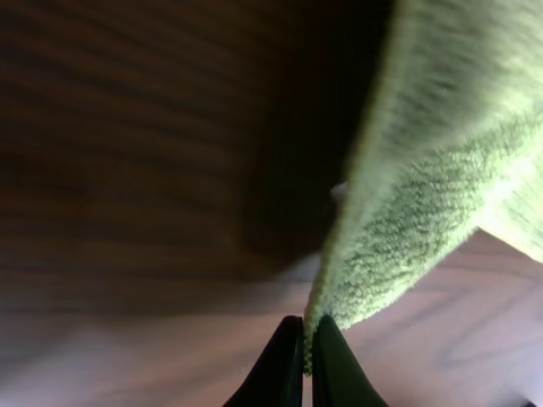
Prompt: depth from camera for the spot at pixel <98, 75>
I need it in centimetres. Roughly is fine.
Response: Its depth is about 6 centimetres.

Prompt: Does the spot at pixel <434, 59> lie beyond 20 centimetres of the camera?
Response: No

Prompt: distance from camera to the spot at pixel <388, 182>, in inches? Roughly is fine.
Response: I'd say 4 inches.

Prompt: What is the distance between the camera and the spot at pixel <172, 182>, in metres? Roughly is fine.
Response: The spot at pixel <172, 182> sits about 0.07 metres away.

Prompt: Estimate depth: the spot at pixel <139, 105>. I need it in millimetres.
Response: Maybe 65 millimetres.

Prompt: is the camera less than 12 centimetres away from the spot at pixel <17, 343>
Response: Yes

